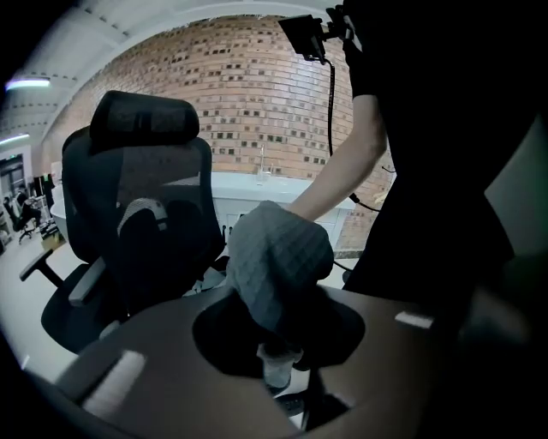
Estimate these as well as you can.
Is the surface at 214,221 or the surface at 342,206 the nearer one?
Answer:
surface at 214,221
What is the depth value of the surface at 255,135? Use cm.
Answer:
90.1
Find the depth of the surface at 176,123. Use cm.
Answer:
32.6
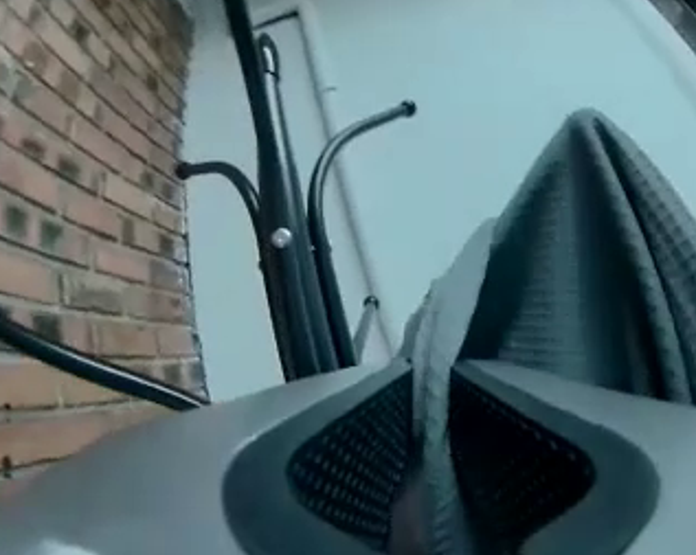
What is the depth value of the surface at 424,189? Use cm.
Answer:
62.2
Find the depth of the surface at 642,80. Use cm.
Answer:
53.2
